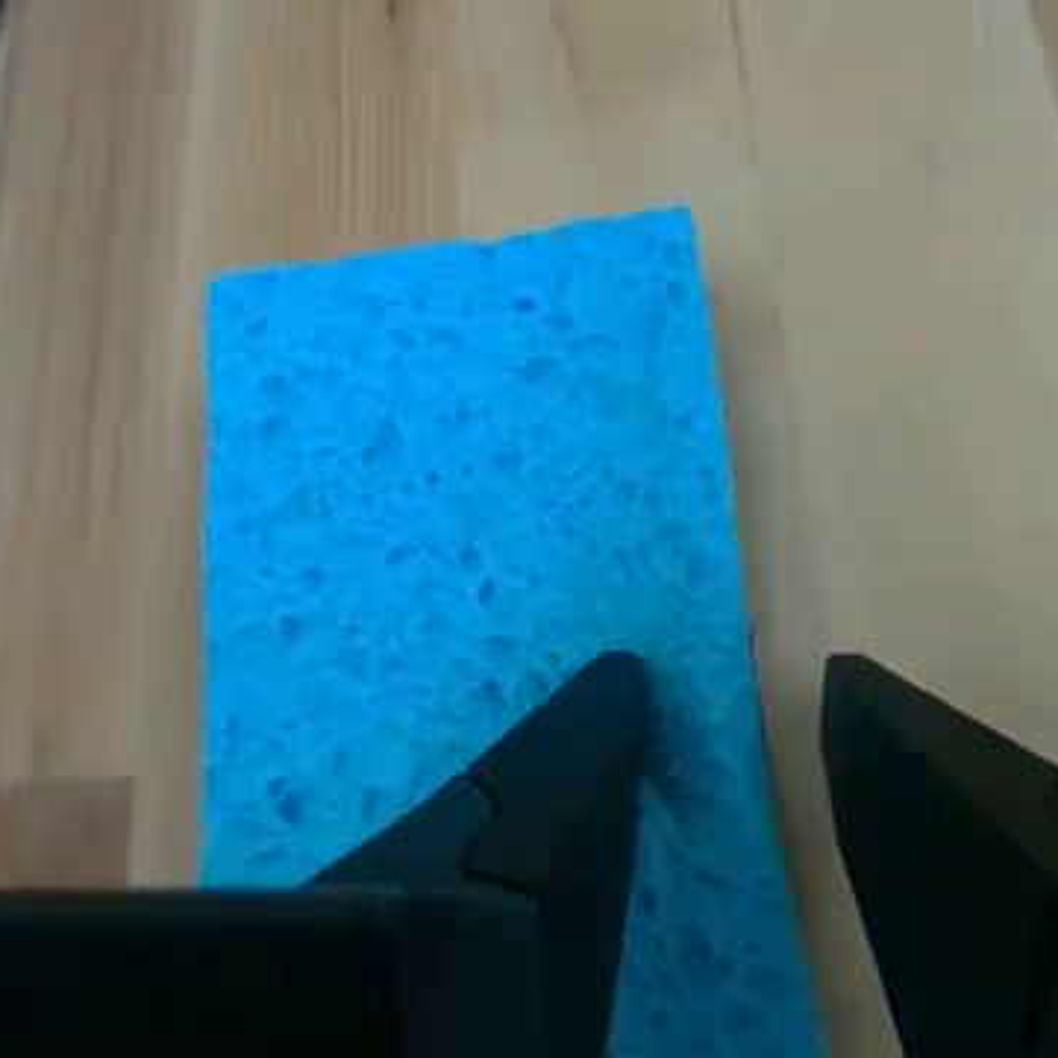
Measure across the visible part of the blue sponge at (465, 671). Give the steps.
True span: about 5.4 cm
Edges: (207, 709), (748, 630)
Span in the image = sqrt((748 - 207)^2 + (709 - 630)^2) = 547 px
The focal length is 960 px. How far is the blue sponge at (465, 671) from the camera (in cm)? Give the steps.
Distance = focal length * true span / span in the image = 960 * 5.4 / 547 = 9.5 cm
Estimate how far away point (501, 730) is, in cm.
9.3
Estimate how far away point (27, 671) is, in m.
0.107
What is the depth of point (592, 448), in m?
0.099
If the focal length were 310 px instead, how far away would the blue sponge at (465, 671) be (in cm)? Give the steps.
Distance = focal length * true span / span in the image = 310 * 5.4 / 547 = 3.1 cm
